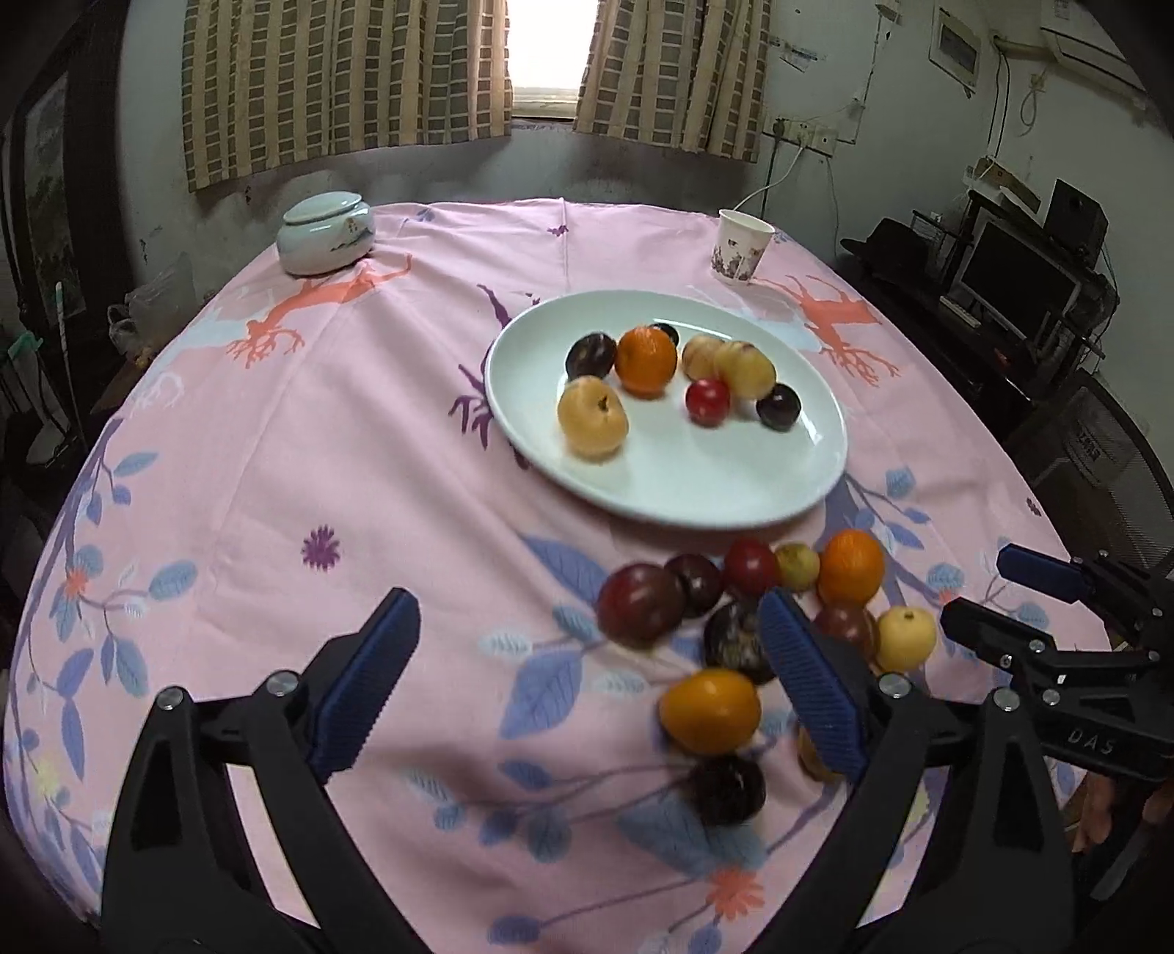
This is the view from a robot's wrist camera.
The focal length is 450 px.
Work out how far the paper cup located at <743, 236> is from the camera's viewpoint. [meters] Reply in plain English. The paper cup located at <743, 236> lies at roughly 0.453 m from the camera.
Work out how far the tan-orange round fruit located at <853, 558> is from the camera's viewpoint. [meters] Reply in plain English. The tan-orange round fruit located at <853, 558> lies at roughly 0.201 m from the camera.
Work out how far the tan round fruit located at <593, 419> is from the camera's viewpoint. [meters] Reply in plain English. The tan round fruit located at <593, 419> lies at roughly 0.260 m from the camera.
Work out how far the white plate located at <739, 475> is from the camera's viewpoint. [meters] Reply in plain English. The white plate located at <739, 475> lies at roughly 0.279 m from the camera.
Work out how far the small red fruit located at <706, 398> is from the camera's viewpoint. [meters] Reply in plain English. The small red fruit located at <706, 398> lies at roughly 0.291 m from the camera.
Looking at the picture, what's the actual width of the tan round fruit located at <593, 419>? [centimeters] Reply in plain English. The real width of the tan round fruit located at <593, 419> is roughly 3.8 cm.
